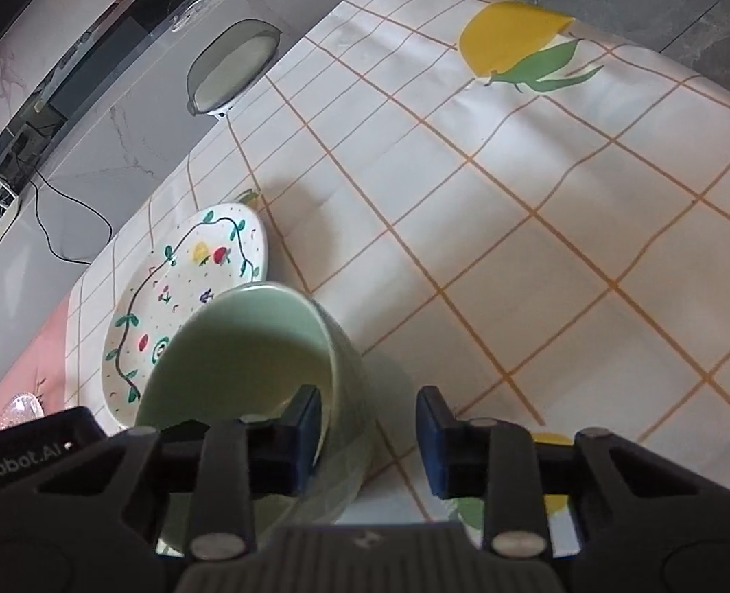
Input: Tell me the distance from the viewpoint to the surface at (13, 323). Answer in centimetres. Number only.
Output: 143.0
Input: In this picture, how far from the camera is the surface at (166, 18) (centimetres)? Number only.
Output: 130.1
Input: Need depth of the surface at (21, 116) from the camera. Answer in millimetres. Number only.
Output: 1271
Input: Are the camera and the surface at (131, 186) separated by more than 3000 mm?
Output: No.
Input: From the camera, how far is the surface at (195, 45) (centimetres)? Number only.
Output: 115.1
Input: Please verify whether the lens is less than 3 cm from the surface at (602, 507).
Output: No.
